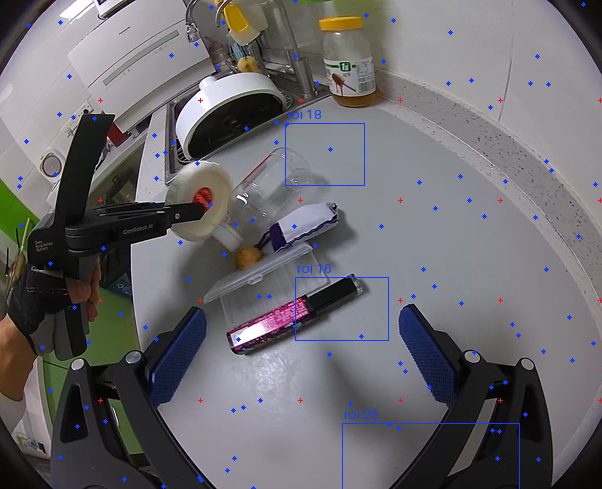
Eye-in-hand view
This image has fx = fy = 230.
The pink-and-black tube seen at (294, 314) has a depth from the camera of 18.8 cm.
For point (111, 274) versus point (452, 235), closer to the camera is point (452, 235).
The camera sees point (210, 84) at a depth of 29.4 cm.
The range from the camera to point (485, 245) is 19.0 cm.
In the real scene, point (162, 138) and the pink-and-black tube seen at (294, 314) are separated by 65.3 cm, point to point.
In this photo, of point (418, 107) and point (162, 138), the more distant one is point (162, 138).
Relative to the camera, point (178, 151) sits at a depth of 46.5 cm.
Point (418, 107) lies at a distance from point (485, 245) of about 25.9 cm.
